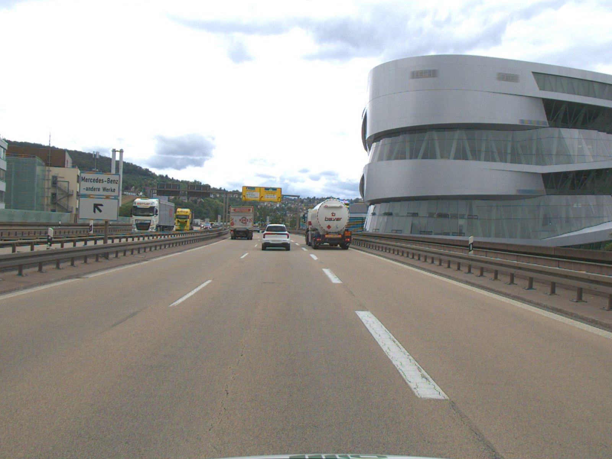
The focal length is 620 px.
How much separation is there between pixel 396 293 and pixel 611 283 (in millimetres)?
4882

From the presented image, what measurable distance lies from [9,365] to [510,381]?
5.35 metres

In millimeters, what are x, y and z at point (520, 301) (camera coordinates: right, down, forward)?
(4618, 1486, 13333)

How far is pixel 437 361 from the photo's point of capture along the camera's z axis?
7269mm

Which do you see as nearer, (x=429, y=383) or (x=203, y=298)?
(x=429, y=383)

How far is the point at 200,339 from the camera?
849 centimetres

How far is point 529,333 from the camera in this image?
9337 millimetres

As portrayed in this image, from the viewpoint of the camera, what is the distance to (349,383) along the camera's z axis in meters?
6.17

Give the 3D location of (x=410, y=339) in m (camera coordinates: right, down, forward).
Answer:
(1.48, 1.48, 8.76)

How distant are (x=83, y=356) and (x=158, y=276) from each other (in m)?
11.5

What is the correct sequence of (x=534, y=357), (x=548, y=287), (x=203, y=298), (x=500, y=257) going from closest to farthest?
(x=534, y=357)
(x=203, y=298)
(x=548, y=287)
(x=500, y=257)

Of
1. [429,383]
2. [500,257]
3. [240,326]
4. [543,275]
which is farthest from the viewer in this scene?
[500,257]

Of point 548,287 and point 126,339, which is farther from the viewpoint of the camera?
point 548,287

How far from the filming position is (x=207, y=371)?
658 centimetres

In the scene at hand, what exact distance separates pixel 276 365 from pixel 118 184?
1978 centimetres

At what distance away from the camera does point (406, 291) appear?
15.2 metres

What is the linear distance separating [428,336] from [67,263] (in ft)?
50.7

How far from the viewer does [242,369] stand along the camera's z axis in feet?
22.1

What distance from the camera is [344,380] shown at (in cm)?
625

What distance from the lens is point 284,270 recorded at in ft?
71.7

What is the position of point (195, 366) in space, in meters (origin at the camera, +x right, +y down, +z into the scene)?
(-1.21, 1.44, 6.80)

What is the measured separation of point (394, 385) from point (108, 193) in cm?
2104
